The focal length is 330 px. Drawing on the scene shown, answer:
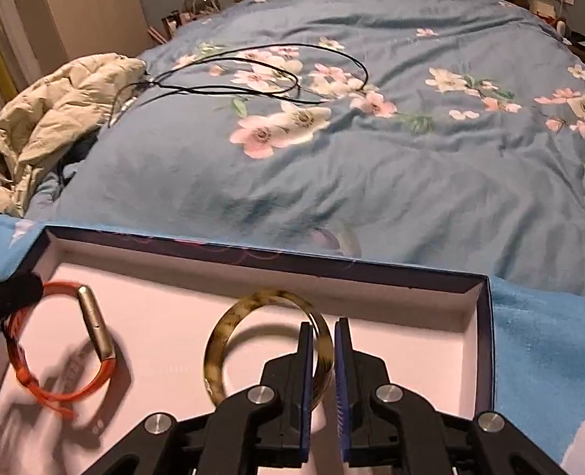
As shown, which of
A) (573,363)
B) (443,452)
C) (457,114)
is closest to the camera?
(443,452)

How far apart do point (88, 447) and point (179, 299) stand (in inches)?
4.11

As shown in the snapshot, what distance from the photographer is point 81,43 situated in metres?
1.691

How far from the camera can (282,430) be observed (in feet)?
0.211

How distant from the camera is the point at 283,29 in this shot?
26.97 inches

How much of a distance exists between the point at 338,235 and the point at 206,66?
0.422 metres

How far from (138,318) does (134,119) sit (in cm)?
40.0

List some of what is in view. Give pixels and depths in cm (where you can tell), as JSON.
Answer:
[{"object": "bed", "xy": [427, 159], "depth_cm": 35.8}, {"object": "dark-rimmed box", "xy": [481, 309], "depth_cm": 11.7}, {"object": "black cable", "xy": [266, 73]}, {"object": "watch", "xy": [67, 352], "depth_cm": 16.7}, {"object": "beige puffer jacket", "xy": [67, 105], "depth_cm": 61.4}, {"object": "mottled bangle", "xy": [233, 325]}]

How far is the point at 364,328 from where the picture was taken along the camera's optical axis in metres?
0.146

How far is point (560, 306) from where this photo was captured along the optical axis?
0.124 metres

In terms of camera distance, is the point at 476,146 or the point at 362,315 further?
the point at 476,146

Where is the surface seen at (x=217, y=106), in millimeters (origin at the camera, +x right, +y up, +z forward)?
(-110, 187, 437)

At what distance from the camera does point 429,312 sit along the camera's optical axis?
0.137 m

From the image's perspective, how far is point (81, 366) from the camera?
0.522ft

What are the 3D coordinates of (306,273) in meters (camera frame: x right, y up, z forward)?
(0.006, -0.016, 0.149)

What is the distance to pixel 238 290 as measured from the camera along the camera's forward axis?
6.63 inches

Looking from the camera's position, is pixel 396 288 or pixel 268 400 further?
pixel 396 288

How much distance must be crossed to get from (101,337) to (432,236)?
0.893 feet
